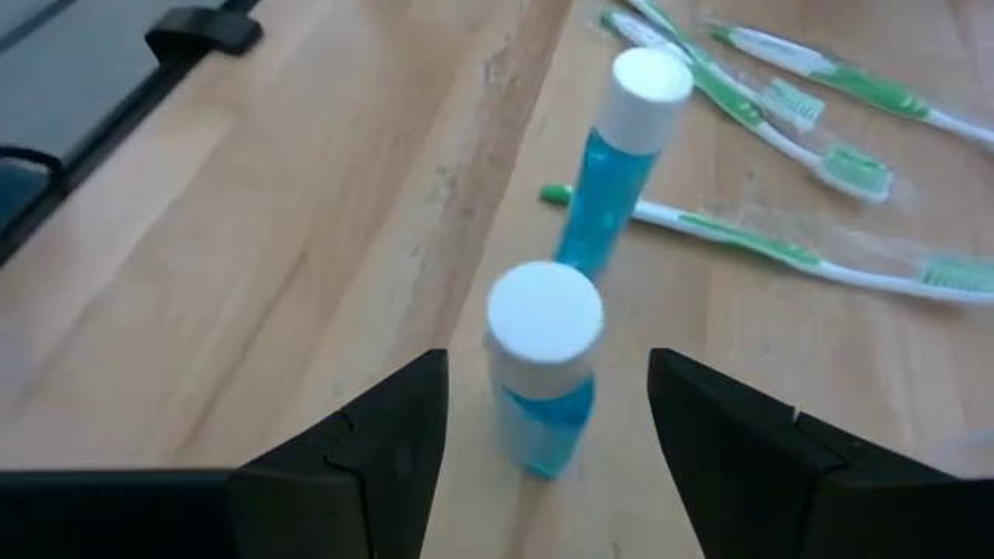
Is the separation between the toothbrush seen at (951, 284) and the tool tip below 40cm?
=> yes
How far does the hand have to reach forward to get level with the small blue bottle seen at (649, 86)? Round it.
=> Approximately 5cm.
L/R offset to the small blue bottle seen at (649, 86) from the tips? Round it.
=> Should be 3cm to the right.
